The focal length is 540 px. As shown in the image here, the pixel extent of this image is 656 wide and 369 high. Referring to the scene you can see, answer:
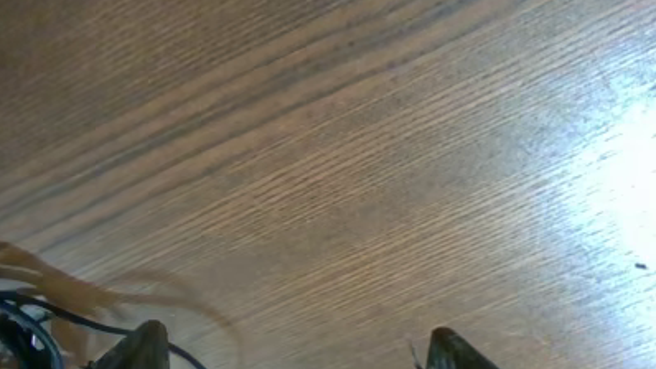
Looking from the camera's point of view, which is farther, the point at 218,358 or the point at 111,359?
the point at 218,358

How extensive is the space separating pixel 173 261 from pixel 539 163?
15.8 cm

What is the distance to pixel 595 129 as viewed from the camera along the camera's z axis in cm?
21.5

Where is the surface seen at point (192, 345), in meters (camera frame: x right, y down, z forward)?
(-0.063, 0.074, 0.249)

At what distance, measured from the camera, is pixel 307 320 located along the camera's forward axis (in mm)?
246

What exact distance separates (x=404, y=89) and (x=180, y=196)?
0.100 meters

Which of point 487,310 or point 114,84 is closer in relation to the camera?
point 114,84

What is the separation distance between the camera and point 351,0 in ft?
0.629

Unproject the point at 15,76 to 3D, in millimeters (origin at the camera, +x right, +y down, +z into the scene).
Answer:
(-120, -41, 197)

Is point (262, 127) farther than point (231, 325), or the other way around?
point (231, 325)

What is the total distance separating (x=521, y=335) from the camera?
25.3cm

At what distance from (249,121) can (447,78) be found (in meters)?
0.078

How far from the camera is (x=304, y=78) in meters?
0.202

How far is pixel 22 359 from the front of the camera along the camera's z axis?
0.235 metres

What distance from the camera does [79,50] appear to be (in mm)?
195

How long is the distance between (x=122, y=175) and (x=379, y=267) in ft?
0.378

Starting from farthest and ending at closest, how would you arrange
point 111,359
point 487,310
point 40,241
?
1. point 487,310
2. point 40,241
3. point 111,359

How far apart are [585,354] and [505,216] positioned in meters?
0.086

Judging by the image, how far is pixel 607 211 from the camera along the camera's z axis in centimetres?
23.0

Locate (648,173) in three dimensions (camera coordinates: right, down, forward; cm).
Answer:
(13.0, -0.5, 22.3)

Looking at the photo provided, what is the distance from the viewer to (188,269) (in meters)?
0.233

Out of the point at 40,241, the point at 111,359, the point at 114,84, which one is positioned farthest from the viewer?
the point at 40,241

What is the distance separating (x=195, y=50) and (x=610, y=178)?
6.85 inches
